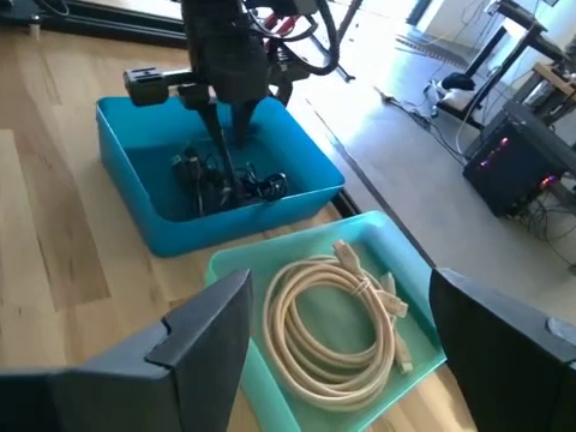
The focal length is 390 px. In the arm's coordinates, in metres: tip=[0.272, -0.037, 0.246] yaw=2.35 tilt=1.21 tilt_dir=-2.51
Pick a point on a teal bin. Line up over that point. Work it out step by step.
Teal bin: pixel (331, 311)
Spot straight below the gripper: below the picture
Offset right in the picture ≈ 0.120 m
Offset up in the picture ≈ 0.182 m
Picture right, in the arm's axes = (cos(yaw), sin(yaw)) = (cos(2.35), sin(2.35)) = (-0.703, 0.711)
Picture up, in the arm's axes = (-sin(yaw), cos(yaw)) = (-0.711, -0.703)
Move = offset right · picture right + offset up · picture up = 0.120 · (-0.703, 0.711) + 0.182 · (-0.711, -0.703) = (-0.214, -0.043) m
Goal = tip + move = (0.272, -0.037) + (-0.214, -0.043) = (0.058, -0.080) m
Length of the move = √((-0.214)² + (-0.043)²) = 0.218 m
Lined up already (within 0.02 m)? 0.218 ≥ 0.02, so no
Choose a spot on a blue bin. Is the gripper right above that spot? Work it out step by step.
Blue bin: pixel (148, 133)
Spot straight below the gripper: below the picture
Offset right in the picture ≈ -0.140 m
Offset up in the picture ≈ 0.355 m
Picture right, in the arm's axes = (cos(yaw), sin(yaw)) = (cos(2.35), sin(2.35)) = (-0.703, 0.711)
Picture up, in the arm's axes = (-sin(yaw), cos(yaw)) = (-0.711, -0.703)
Move = offset right · picture right + offset up · picture up = -0.140 · (-0.703, 0.711) + 0.355 · (-0.711, -0.703) = (-0.154, -0.349) m
Goal = tip + move = (0.272, -0.037) + (-0.154, -0.349) = (0.118, -0.386) m
Length of the move = √((-0.154)² + (-0.349)²) = 0.381 m
Lined up (within 0.02 m)? 0.381 ≥ 0.02, so no
